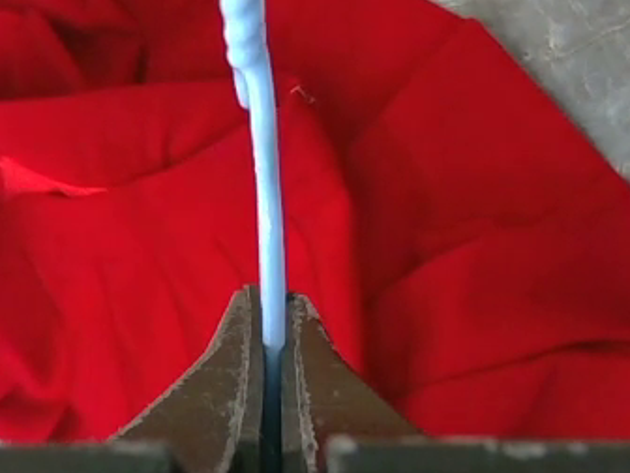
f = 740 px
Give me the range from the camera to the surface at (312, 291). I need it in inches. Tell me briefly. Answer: Approximately 14.0 in.
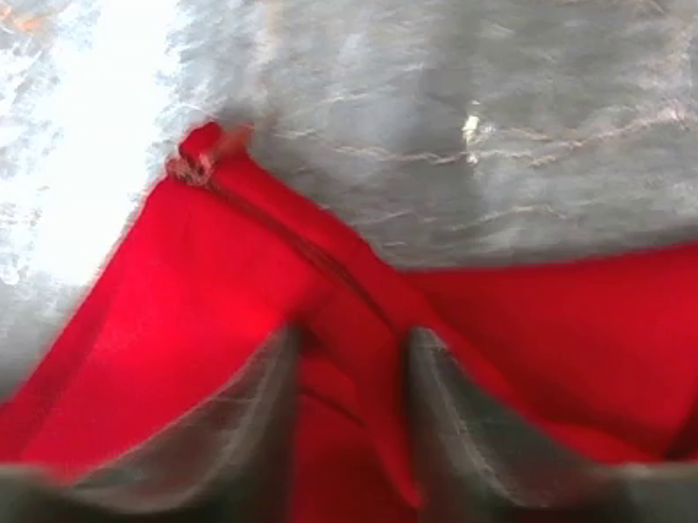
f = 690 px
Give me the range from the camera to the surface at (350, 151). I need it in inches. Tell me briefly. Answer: Approximately 6.1 in.
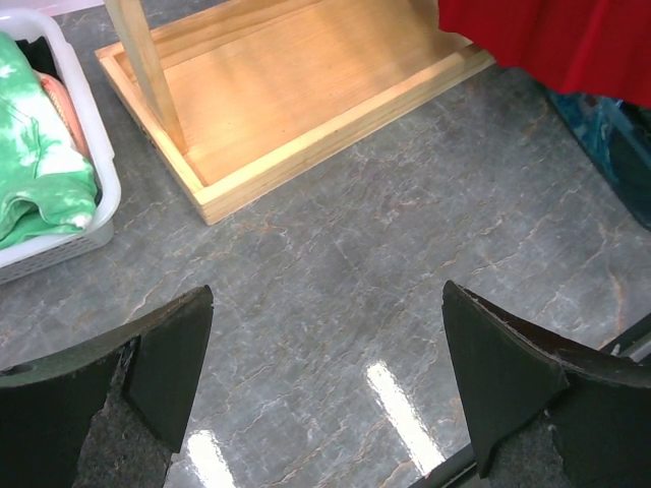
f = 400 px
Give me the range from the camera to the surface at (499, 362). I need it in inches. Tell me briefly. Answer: Approximately 3.9 in.
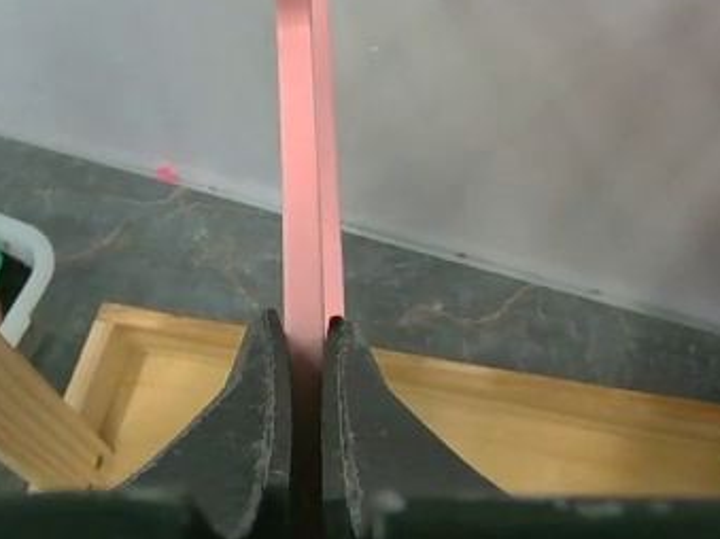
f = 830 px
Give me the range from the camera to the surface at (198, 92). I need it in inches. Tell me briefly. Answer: Approximately 24.7 in.
